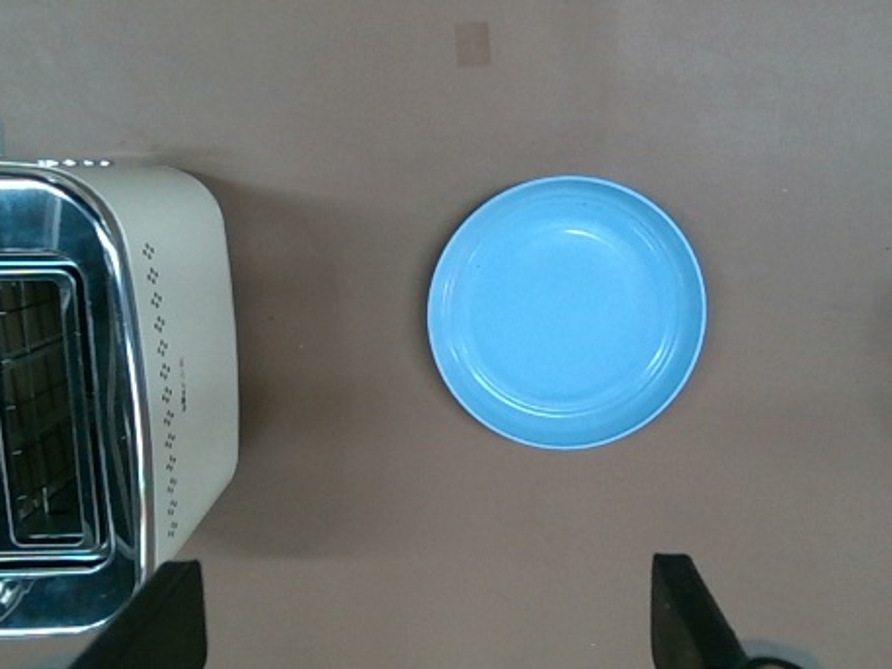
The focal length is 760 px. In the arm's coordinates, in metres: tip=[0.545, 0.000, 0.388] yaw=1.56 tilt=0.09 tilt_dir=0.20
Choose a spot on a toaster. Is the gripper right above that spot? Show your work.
Toaster: pixel (172, 379)
Where the gripper would land: (456, 284)
Error right in the picture ≈ -0.157 m
Error up in the picture ≈ -0.029 m
Picture right, in the arm's axes = (cos(yaw), sin(yaw)) = (cos(1.56), sin(1.56)) = (0.011, 1.000)
Picture up, in the arm's axes = (-sin(yaw), cos(yaw)) = (-1.000, 0.011)
Move = error right * picture right + error up * picture up = -0.157 * (0.011, 1.000) + (-0.029) * (-1.000, 0.011) = (0.027, -0.157) m
Goal = tip + move = (0.545, 0.000) + (0.027, -0.157) = (0.572, -0.157) m
Length of the move = sqrt(0.027^2 + (-0.157)^2) = 0.159 m
Lined up (within 0.02 m)? 0.159 >= 0.02, so no
